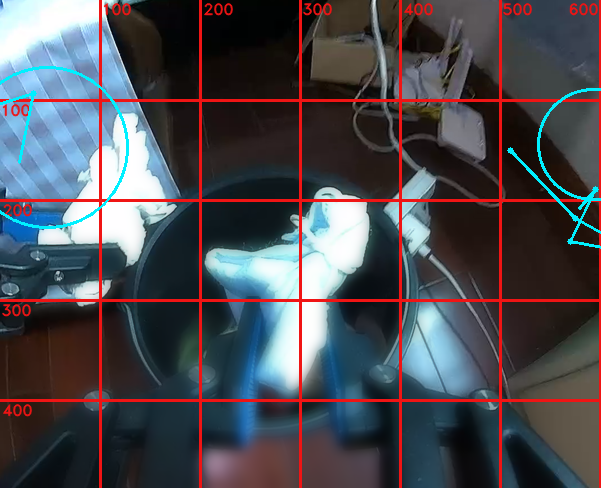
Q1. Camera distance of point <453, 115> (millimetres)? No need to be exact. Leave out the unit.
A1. 650

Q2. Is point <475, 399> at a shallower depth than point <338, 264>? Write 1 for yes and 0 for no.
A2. 1

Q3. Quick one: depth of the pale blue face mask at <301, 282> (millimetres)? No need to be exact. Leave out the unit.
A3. 104

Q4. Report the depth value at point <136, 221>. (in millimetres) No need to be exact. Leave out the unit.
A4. 158

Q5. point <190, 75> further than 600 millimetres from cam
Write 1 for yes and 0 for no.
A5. 1

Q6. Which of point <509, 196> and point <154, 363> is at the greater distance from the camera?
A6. point <509, 196>

